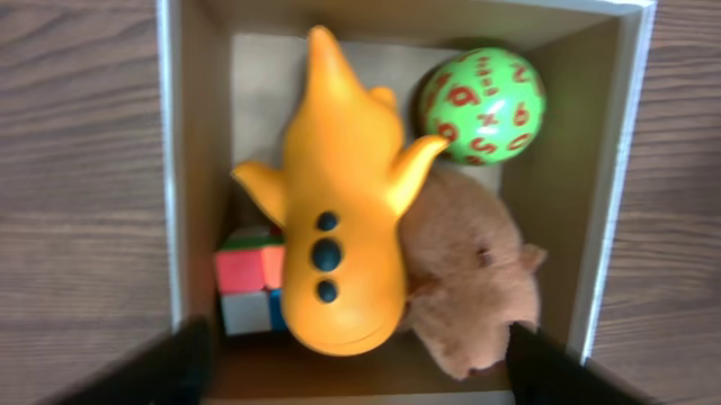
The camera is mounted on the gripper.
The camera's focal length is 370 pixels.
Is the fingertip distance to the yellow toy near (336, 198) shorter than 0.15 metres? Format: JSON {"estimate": true}
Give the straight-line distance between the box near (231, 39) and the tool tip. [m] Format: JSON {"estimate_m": 0.194}
